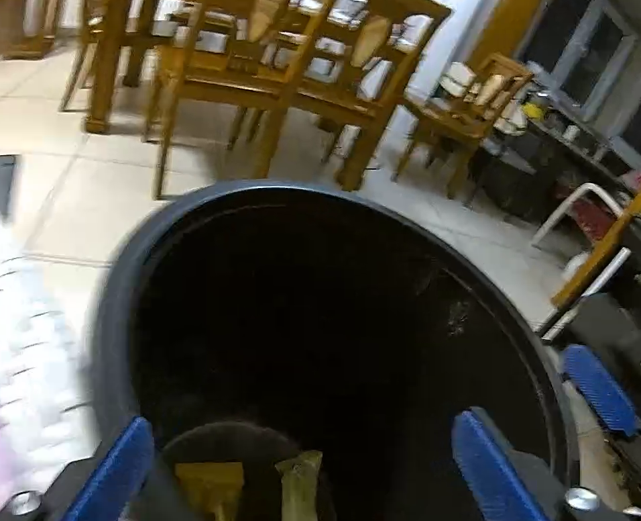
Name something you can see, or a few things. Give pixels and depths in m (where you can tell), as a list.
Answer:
- yellow-brown wrapper (212, 485)
- olive wrapper (301, 511)
- black round trash bin (124, 287): 0.163 m

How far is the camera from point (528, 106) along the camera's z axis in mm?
2780

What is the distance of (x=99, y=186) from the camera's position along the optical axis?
138.1 cm

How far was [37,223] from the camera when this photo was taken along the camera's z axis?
3.695 ft

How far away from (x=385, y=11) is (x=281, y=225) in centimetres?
140.4

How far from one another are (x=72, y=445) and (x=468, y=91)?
3.009 metres

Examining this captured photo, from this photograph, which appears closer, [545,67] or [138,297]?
[138,297]

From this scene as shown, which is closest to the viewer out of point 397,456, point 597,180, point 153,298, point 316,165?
point 153,298

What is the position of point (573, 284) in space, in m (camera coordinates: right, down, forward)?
(1.450, 0.098, 2.054)

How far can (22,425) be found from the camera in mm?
106

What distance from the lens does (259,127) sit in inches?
84.35

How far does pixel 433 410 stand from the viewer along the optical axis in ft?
0.954

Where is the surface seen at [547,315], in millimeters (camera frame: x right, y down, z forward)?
(1298, 279, 2098)

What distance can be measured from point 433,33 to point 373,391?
5.013ft

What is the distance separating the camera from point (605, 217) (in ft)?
8.302

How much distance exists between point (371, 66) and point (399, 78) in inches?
6.00

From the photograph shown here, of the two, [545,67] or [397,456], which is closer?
[397,456]

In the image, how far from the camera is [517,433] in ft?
0.767
